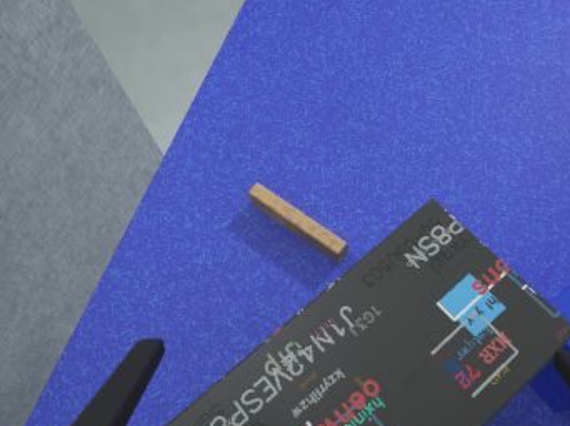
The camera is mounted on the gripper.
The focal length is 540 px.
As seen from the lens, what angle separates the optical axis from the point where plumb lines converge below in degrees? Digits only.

26

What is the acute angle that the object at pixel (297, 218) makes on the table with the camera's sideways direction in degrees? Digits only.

39

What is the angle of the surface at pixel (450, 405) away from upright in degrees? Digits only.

90

